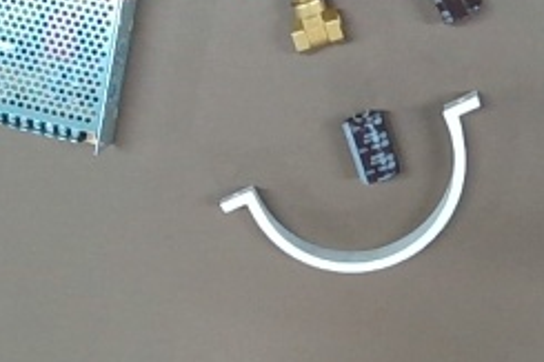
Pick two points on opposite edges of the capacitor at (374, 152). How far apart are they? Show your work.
Physical span ~ 5.2 cm
Edges: (361, 112), (384, 181)
Span in pixels = sqrt((384 - 361)**2 + (181 - 112)**2) = 73 px
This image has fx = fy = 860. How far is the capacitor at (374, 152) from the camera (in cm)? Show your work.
Depth = focal length * physical span / span in pixels = 860 * 5.2 / 73 = 61.3 cm
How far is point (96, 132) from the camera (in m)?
0.609
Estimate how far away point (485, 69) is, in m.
0.613
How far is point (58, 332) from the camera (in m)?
0.678
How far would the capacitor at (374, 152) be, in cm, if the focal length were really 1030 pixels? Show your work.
Depth = focal length * physical span / span in pixels = 1030 * 5.2 / 73 = 73.4 cm
